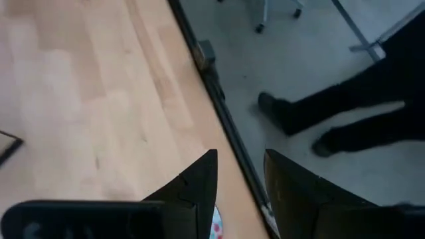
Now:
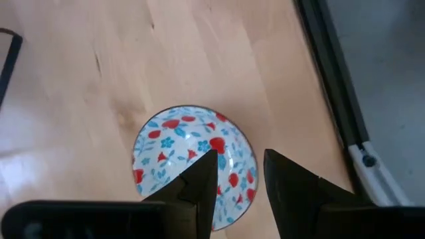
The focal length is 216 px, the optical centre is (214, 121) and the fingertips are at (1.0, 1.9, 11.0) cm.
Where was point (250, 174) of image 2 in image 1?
[215, 228]
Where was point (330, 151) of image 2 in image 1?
[252, 212]
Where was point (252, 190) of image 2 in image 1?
[220, 235]
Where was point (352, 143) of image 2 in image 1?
[262, 205]
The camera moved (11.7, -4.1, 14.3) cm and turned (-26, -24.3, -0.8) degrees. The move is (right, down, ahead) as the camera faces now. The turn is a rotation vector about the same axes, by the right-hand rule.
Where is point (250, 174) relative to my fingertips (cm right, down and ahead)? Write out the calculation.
In image 1: (215, 228)
Lens distortion: small
Without the rotation = (215, 228) rotated by (26, 24.3, 0.8) degrees = (308, 126)
Disparity in x = 308 − 250 = 58 px
Pixels from centre = 308 − 214 = 94 px
Depth = (focal length × move right − pixels from centre × move ahead) ÷ disparity = (216 × 11.7 − 94 × 14.3) ÷ 58 = (2527.2 − 1344.2) ÷ 58 = 1183 ÷ 58 = 20.4 cm
Right of the camera = (x − centre x) × depth ÷ focal length = (250 − 214) × 20.4 ÷ 216 = 3.4 cm
Down from the camera = (y − centre y) × depth ÷ focal length = (174 − 121) × 20.4 ÷ 216 = 5.0 cm
From the fingertips = (right, down, depth) − fingertips = (3.4, 5.0, 20.4) − (1.0, 1.9, 11.0) = (2.4, 3.1, 9.4) cm
Is that point where the fingertips would close? no
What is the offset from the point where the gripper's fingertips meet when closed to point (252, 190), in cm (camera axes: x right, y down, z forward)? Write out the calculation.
In image 1: (220, 235)
Lens distortion: small
Without the rotation = (220, 235) rotated by (26, 24.3, 0.8) degrees = (312, 133)
Disparity in x = 312 − 252 = 60 px
Pixels from centre = 312 − 214 = 98 px
Depth = (focal length × move right − pixels from centre × move ahead) ÷ disparity = (216 × 11.7 − 98 × 14.3) ÷ 60 = (2527.2 − 1401.4) ÷ 60 = 1125.8 ÷ 60 = 18.8 cm
Right of the camera = (x − centre x) × depth ÷ focal length = (252 − 214) × 18.8 ÷ 216 = 3.3 cm
Down from the camera = (y − centre y) × depth ÷ focal length = (190 − 121) × 18.8 ÷ 216 = 6.0 cm
From the fingertips = (right, down, depth) − fingertips = (3.3, 6.0, 18.8) − (1.0, 1.9, 11.0) = (2.3, 4.1, 7.8) cm
Is that point where the fingertips would close? no
